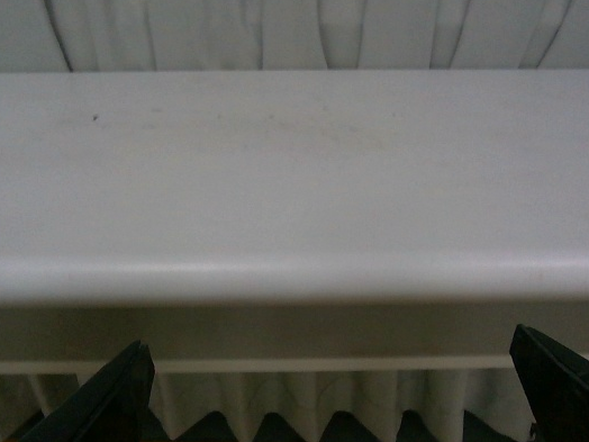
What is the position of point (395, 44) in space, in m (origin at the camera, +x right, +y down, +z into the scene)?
(0.129, -0.226, 0.590)

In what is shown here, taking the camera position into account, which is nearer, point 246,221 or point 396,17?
point 246,221

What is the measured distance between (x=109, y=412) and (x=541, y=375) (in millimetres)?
84

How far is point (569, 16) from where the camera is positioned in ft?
1.831

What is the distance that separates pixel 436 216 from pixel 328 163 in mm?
105

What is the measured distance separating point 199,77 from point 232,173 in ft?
0.905

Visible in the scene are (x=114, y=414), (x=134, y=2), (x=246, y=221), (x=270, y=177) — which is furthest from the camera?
(x=134, y=2)

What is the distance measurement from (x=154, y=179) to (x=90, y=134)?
0.409 ft

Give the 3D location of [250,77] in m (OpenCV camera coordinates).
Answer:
(-0.057, -0.183, 0.576)

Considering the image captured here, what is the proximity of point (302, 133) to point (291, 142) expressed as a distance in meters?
0.024

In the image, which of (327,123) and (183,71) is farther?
(183,71)

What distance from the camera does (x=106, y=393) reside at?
0.077 m

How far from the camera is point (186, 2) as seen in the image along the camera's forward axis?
52.7 centimetres

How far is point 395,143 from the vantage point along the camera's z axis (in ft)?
1.347

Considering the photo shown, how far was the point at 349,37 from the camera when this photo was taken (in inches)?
22.69

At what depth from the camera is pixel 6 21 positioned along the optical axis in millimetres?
548

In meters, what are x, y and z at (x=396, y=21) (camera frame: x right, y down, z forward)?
(0.127, -0.250, 0.578)

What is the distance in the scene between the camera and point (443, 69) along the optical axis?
60.7 centimetres

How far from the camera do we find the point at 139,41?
0.544 meters

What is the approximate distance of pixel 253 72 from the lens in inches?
23.20

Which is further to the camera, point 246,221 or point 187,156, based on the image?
point 187,156

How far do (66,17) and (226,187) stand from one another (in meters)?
0.374

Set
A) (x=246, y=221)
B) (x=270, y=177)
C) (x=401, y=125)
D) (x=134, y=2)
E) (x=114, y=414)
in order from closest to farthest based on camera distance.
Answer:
(x=114, y=414)
(x=246, y=221)
(x=270, y=177)
(x=401, y=125)
(x=134, y=2)
